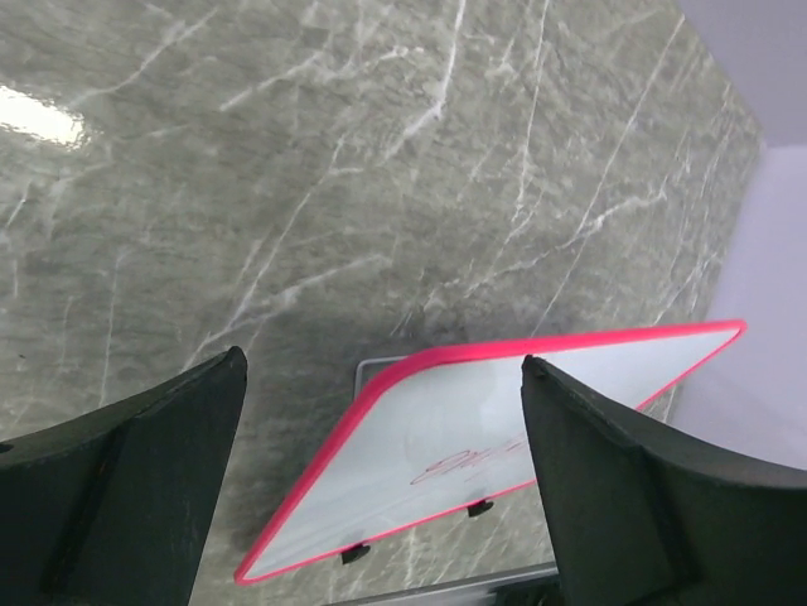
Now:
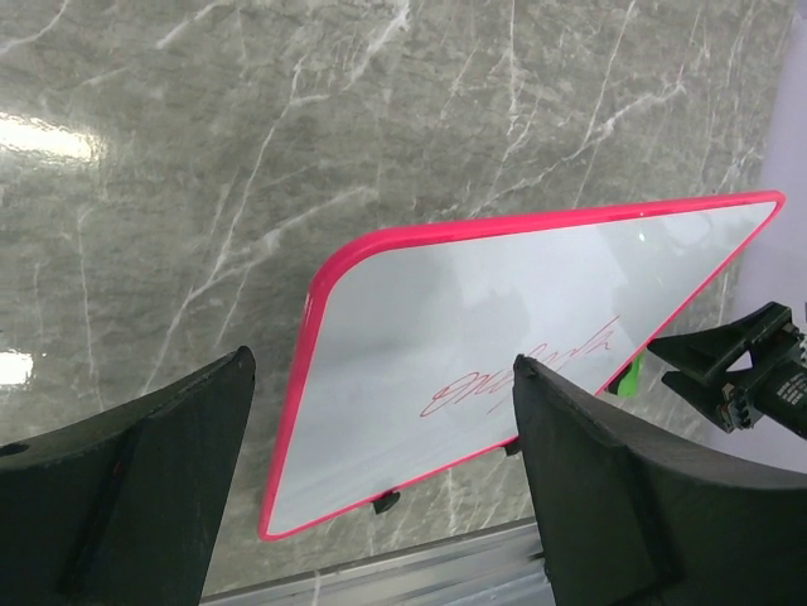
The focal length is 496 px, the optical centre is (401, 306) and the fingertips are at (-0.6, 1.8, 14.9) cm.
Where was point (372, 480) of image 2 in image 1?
[346, 532]
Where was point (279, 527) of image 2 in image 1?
[255, 572]
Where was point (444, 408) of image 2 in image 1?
[432, 478]
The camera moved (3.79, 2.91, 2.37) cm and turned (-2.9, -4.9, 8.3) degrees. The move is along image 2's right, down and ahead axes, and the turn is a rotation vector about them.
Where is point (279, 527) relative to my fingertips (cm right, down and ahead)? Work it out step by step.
Same point in image 1: (255, 572)
Lens distortion: small
Without the rotation = (255, 572) rotated by (2.9, 4.9, -8.3) degrees = (339, 551)
Parallax in x = 339 − 279 = 60 px
Pixels from centre = 339 − 401 = -62 px
Depth = (focal length × move right − pixels from centre × move ahead) / parallax = (496 × 3.79 − (-62) × 2.37) / 60 = (1879.84 − (-146.94)) / 60 = 2026.78 / 60 = 33.8 cm
Right of the camera ≈ -8.4 cm
Down from the camera ≈ 15.2 cm
From the fingertips = (right, down, depth) − fingertips = (-8.4, 15.2, 33.8) − (-0.6, 1.8, 14.9) = (-7.8, 13.4, 18.9) cm
Would closing now pinch that exact spot? no
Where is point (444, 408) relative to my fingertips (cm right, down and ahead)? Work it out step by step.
Same point in image 1: (432, 478)
Lens distortion: small
Without the rotation = (432, 478) rotated by (2.9, 4.9, -8.3) degrees = (497, 443)
Parallax in x = 497 − 444 = 53 px
Pixels from centre = 497 − 401 = 96 px
Depth = (focal length × move right − pixels from centre × move ahead) / parallax = (496 × 3.79 − 96 × 2.37) / 53 = (1879.84 − 227.52) / 53 = 1652.32 / 53 = 31.2 cm
Right of the camera = (x − centre x) × depth / focal length = (444 − 401) × 31.2 / 496 = 2.7 cm
Down from the camera = (y − centre y) × depth / focal length = (408 − 306) × 31.2 / 496 = 6.4 cm
From the fingertips = (right, down, depth) − fingertips = (2.7, 6.4, 31.2) − (-0.6, 1.8, 14.9) = (3.3, 4.6, 16.3) cm
Would closing now pinch that exact spot? no
